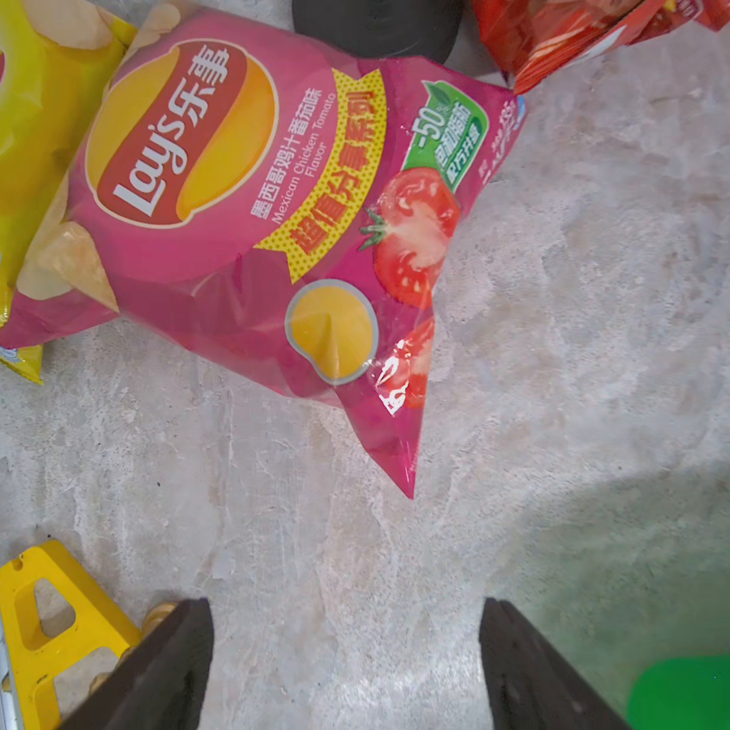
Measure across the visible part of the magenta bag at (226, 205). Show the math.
True span ≈ 16.7 cm
Edges: (78, 150), (435, 284)
Span in the image = sqrt((435 - 78)^2 + (284 - 150)^2) = 381 px
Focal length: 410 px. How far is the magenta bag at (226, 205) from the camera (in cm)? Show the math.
Depth = focal length * true span / span in the image = 410 * 16.7 / 381 = 18.0 cm
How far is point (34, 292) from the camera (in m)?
0.190
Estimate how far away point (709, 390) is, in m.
0.250
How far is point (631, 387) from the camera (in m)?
0.252
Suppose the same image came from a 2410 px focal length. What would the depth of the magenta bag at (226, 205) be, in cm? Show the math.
Depth = focal length * true span / span in the image = 2410 * 16.7 / 381 = 105.6 cm
